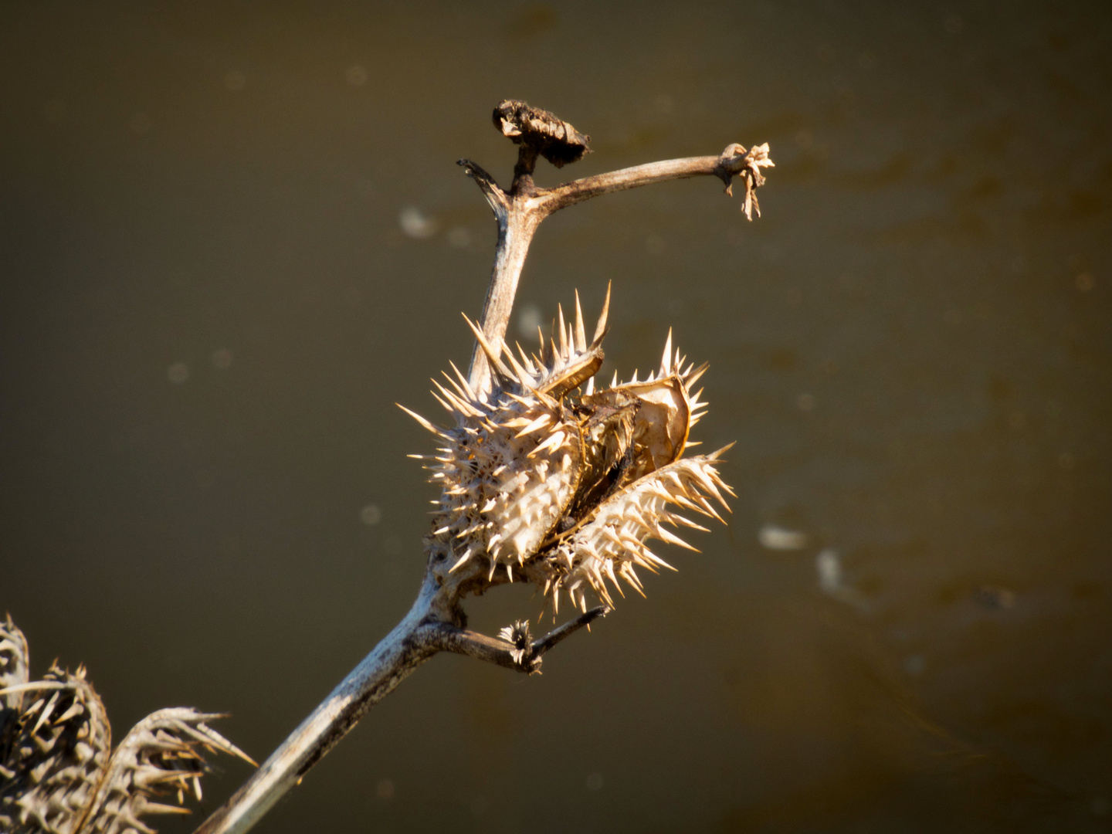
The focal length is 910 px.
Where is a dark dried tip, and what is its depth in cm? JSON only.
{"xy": [540, 131], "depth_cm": 15.3}
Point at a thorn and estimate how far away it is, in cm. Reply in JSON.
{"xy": [488, 350], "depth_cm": 14.2}
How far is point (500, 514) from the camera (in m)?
0.14
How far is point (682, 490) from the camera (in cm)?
14.5
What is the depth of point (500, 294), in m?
0.16
